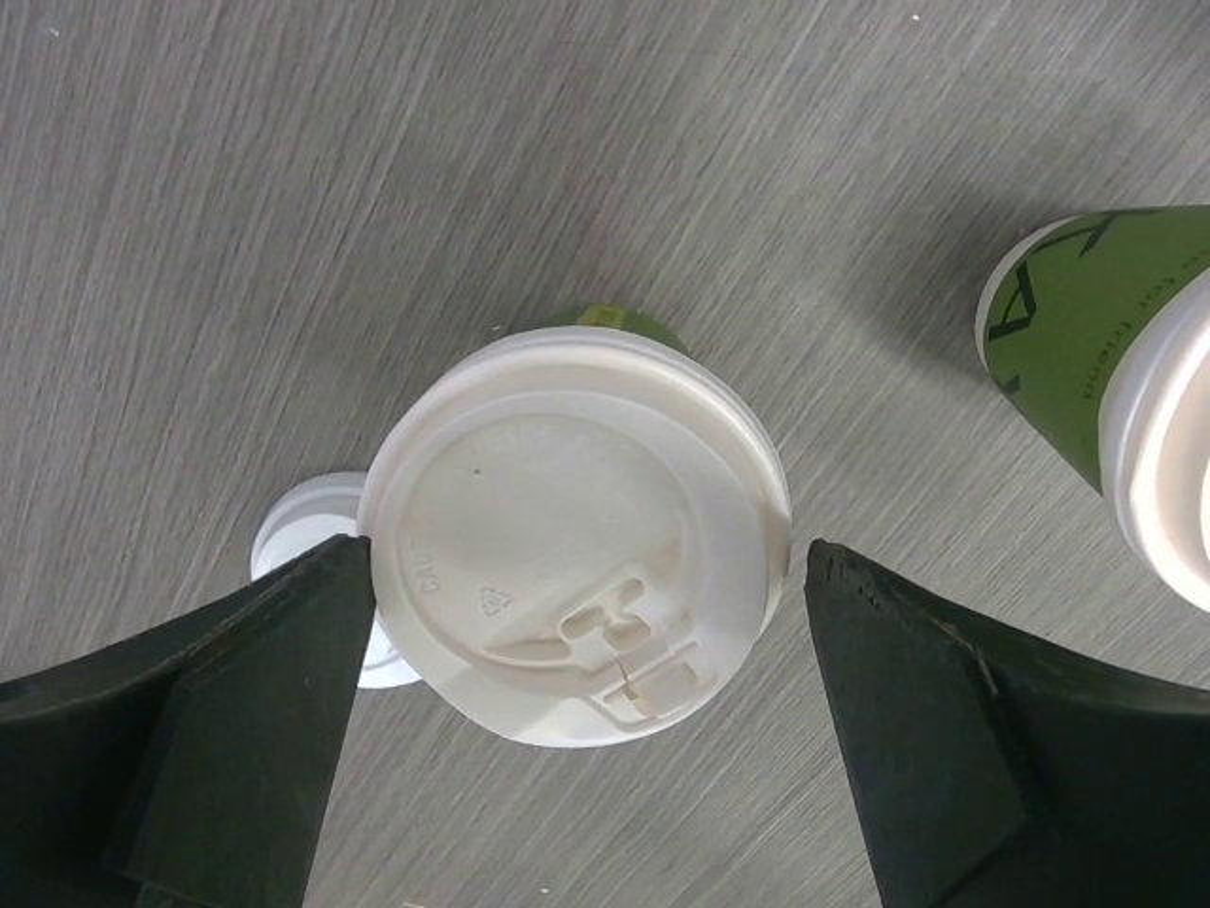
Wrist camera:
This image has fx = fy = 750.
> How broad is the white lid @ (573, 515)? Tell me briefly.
That'd be about 0.084 m.
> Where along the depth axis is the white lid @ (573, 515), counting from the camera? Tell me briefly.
Maybe 0.142 m.
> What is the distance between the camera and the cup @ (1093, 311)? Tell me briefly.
Roughly 0.166 m from the viewpoint.
